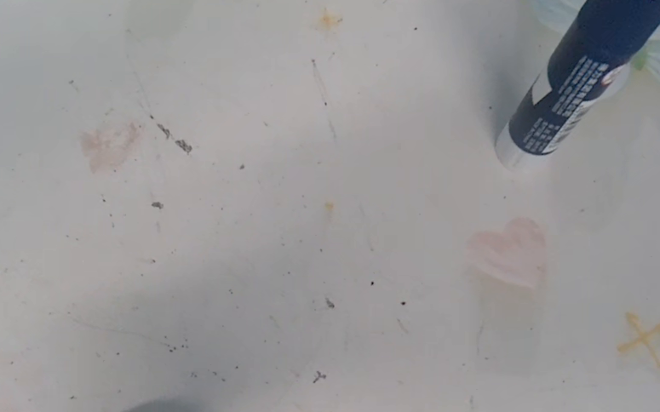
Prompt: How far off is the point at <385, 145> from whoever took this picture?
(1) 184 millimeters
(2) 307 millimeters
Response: 2

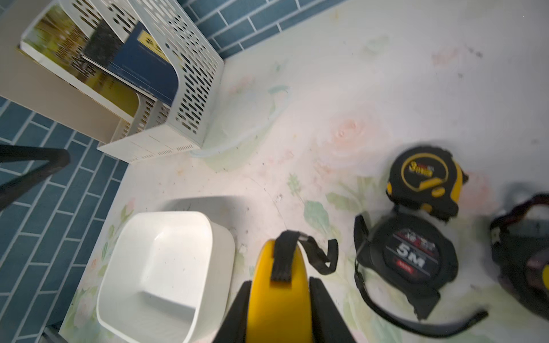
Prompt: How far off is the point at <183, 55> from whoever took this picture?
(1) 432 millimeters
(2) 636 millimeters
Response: 1

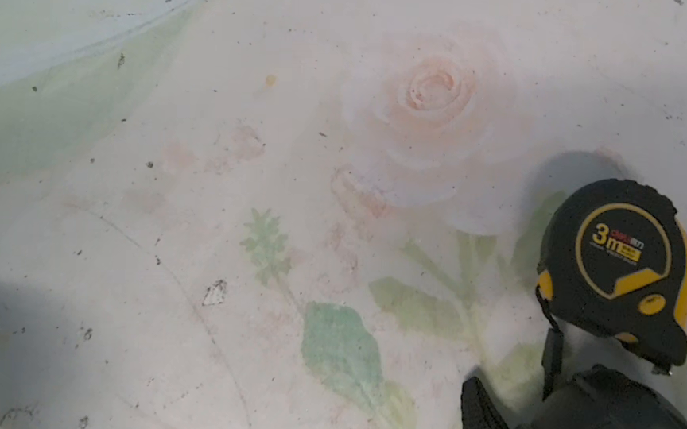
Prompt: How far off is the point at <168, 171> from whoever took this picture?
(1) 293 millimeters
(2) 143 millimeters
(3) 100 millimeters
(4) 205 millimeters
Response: 1

